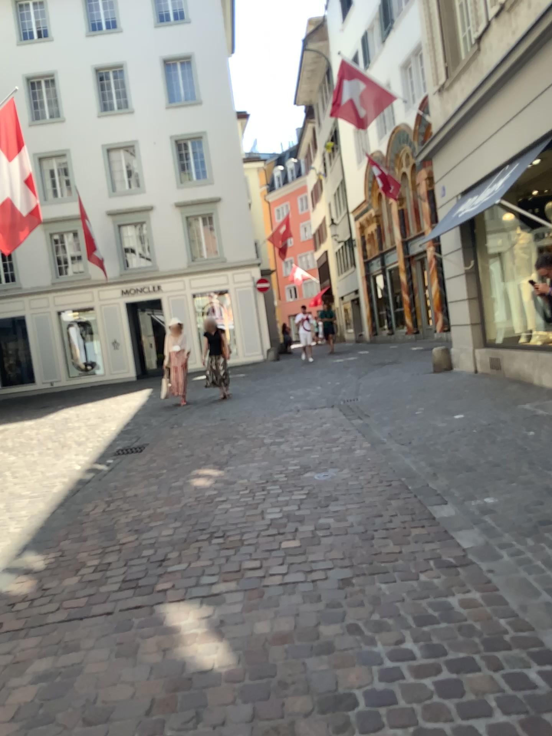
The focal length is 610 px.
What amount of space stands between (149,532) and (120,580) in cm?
74

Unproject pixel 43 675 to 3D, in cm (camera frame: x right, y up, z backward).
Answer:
(-93, -123, -242)

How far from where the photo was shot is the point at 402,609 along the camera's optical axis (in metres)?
2.60

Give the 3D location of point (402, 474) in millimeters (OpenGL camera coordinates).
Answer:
(977, -846, -4758)

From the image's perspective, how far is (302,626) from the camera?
99.4 inches

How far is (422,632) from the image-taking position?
2398mm

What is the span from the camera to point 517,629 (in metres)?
2.37

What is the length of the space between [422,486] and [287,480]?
1078 millimetres

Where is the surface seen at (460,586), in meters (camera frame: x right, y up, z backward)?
(0.83, -1.00, -2.77)

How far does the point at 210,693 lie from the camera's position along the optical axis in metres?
2.14

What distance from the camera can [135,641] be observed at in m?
2.58

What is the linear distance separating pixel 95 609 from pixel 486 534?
6.85 feet

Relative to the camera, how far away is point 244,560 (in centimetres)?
331

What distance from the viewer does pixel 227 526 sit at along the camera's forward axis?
3.92 m

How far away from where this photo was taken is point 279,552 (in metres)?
3.38
